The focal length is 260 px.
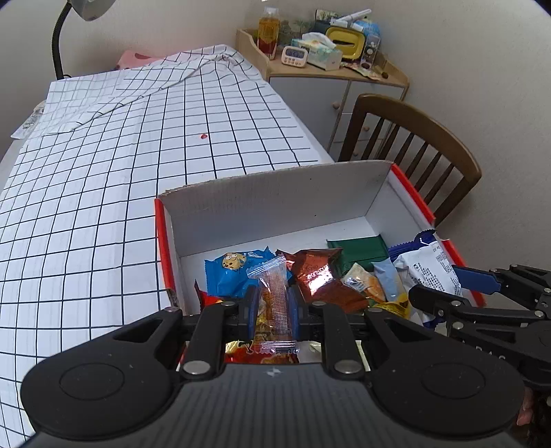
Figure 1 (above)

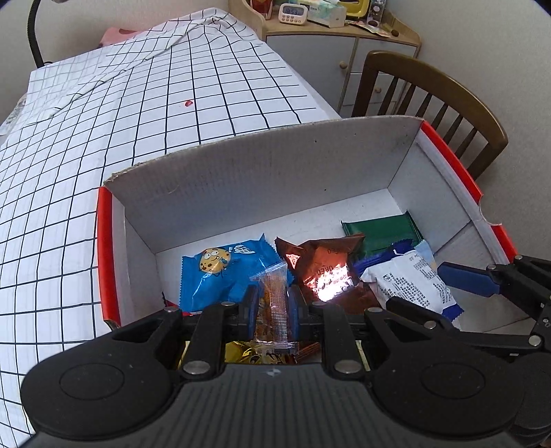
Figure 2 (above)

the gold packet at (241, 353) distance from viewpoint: 0.138 meters
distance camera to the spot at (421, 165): 0.222 meters
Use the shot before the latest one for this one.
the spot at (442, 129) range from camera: 0.603 meters
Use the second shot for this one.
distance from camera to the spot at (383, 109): 0.663 meters
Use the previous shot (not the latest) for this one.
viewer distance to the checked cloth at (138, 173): 0.382 meters
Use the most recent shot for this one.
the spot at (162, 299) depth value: 0.210 meters
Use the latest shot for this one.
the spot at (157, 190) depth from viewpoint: 0.171 meters
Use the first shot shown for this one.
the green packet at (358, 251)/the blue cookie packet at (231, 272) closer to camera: the blue cookie packet
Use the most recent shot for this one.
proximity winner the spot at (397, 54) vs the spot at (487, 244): the spot at (487, 244)
